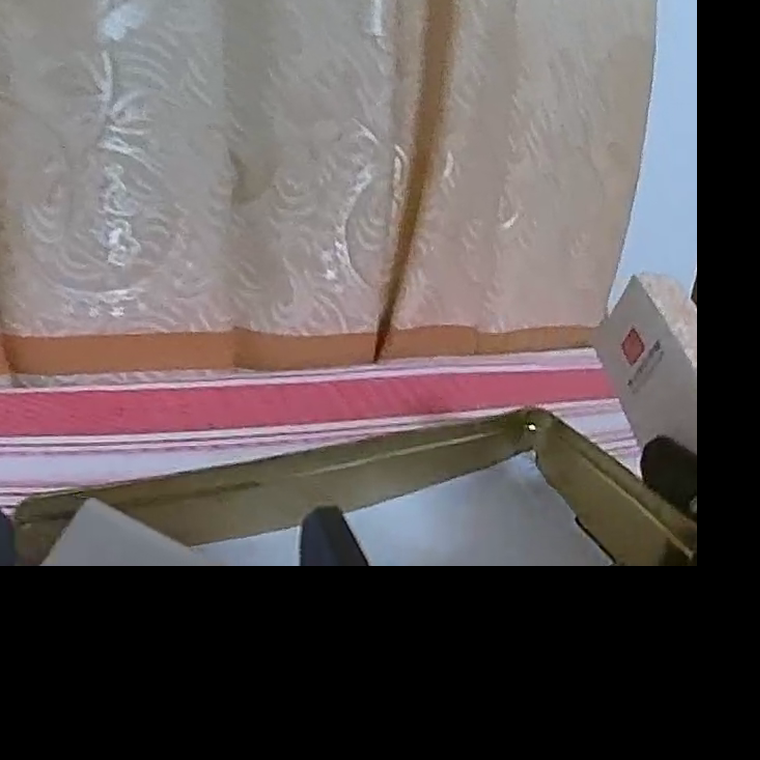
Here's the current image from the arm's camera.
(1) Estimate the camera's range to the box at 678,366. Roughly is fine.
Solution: 207 millimetres
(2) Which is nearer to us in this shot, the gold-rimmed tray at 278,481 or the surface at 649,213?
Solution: the gold-rimmed tray at 278,481
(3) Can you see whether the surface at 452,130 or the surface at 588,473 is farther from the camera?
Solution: the surface at 452,130
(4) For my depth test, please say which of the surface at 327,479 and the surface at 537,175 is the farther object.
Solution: the surface at 537,175
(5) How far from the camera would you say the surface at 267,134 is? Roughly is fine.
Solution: 404 millimetres
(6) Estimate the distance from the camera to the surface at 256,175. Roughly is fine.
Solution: 416 millimetres
